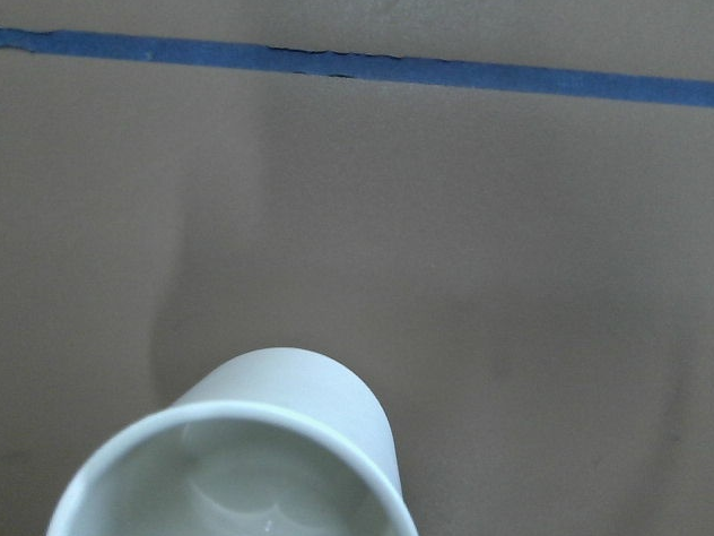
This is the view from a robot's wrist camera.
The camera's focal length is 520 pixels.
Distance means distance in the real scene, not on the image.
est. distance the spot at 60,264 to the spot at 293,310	9.8 cm.
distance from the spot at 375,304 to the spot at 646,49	14.7 cm.
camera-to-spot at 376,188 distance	21.0 cm.
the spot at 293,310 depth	21.4 cm.
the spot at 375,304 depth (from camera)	21.3 cm.
